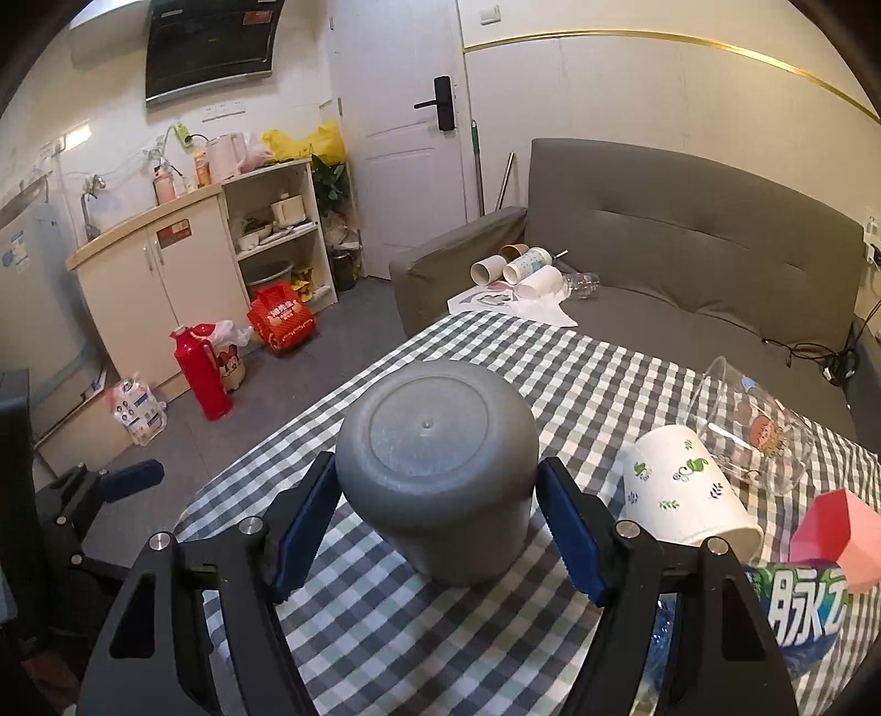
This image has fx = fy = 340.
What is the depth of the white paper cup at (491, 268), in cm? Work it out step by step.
Actual size ≈ 11.8 cm
Edges: (471, 278), (507, 262)
Apparent size = sqrt((507 - 471)^2 + (278 - 262)^2) = 39 px
Depth = focal length * actual size / apparent size = 340 * 11.8 / 39 = 102.9 cm
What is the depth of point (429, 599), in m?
0.146
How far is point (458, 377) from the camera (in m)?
0.115
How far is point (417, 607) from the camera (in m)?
0.142
